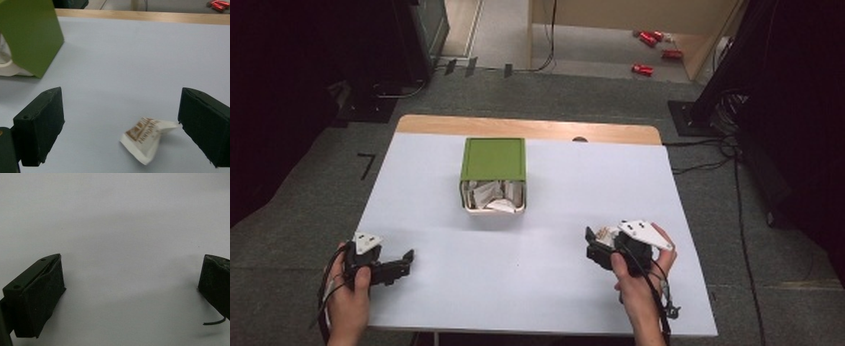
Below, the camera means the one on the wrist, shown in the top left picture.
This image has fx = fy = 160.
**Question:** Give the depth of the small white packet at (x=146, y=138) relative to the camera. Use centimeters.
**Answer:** 18.1 cm

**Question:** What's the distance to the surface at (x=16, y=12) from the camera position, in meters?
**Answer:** 0.200 m

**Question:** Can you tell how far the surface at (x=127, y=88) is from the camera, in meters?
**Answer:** 0.251 m

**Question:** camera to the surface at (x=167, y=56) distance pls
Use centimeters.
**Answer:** 29.6 cm

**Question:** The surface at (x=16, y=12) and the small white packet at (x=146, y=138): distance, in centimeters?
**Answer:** 23.0 cm

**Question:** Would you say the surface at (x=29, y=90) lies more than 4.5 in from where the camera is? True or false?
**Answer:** true

